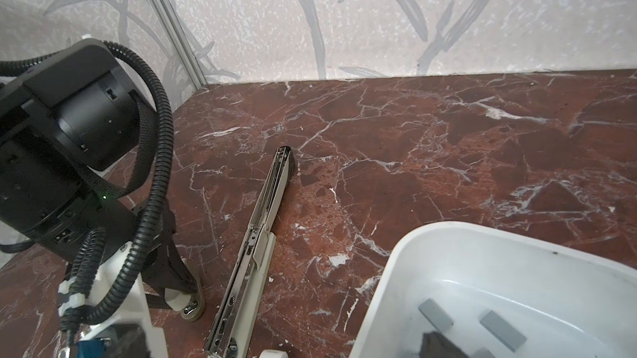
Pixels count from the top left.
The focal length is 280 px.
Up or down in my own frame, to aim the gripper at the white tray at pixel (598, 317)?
down
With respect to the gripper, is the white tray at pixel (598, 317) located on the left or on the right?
right
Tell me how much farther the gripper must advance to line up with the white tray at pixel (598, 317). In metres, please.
about 0.067 metres
